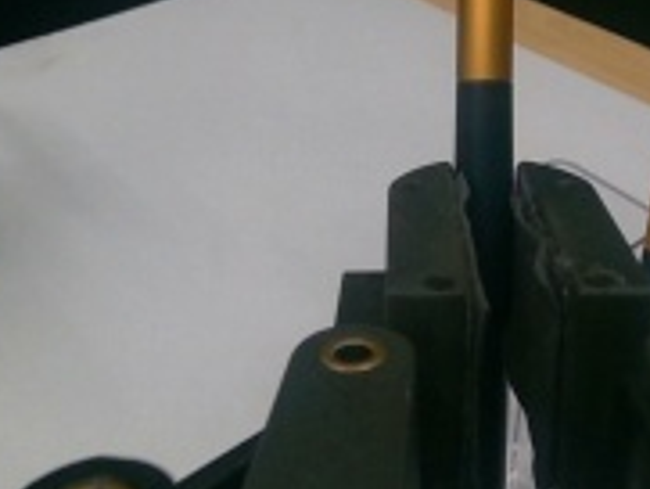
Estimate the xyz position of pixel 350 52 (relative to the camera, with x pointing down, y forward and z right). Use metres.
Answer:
(-0.136, 0.544, 0.019)

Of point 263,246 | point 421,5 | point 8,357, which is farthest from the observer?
point 421,5

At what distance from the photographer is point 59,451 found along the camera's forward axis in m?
0.32

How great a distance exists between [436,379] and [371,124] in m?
0.41

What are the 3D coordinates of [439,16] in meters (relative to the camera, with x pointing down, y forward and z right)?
(-0.174, 0.579, 0.088)

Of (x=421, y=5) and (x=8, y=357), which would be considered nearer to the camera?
(x=8, y=357)

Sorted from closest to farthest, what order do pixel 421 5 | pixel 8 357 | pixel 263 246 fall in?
pixel 8 357
pixel 263 246
pixel 421 5

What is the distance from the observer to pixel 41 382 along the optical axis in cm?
34.2

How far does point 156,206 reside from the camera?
1.395 feet

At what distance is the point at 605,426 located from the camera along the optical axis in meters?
0.07

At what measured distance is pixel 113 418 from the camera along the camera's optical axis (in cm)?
32.5

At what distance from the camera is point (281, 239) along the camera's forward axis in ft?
1.31

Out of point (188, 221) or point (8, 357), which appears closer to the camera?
point (8, 357)

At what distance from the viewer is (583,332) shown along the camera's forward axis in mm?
71

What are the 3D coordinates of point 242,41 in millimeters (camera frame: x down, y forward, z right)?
(-147, 564, -58)

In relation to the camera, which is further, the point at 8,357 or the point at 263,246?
the point at 263,246

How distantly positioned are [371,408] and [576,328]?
22 millimetres

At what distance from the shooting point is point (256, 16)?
1.948 ft

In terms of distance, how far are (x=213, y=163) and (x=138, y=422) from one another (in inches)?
6.85

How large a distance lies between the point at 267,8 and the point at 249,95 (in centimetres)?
13.1

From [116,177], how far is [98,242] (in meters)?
0.06

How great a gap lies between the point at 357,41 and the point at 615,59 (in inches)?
7.50

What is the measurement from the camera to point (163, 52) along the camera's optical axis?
1.828 ft
